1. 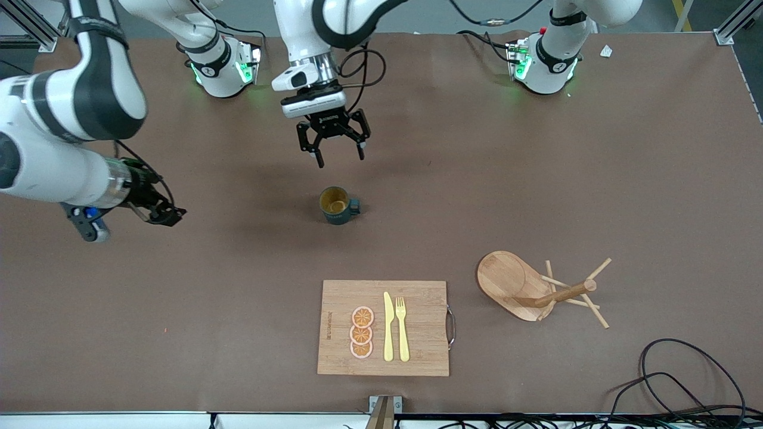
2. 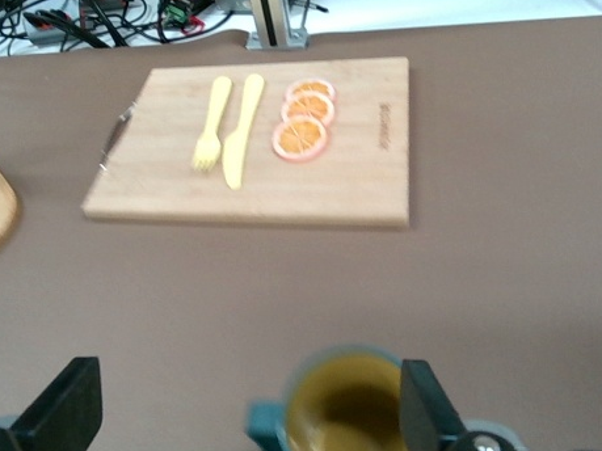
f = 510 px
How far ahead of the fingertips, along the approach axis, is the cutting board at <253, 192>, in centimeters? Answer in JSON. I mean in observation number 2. {"estimate_cm": 34.0}
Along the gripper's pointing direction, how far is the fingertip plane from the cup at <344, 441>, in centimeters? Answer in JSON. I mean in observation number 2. {"estimate_cm": 14.0}
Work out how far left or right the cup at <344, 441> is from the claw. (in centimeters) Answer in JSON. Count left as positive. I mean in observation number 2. {"left_cm": -4.8}
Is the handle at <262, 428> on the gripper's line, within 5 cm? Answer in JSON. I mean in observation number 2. {"estimate": false}
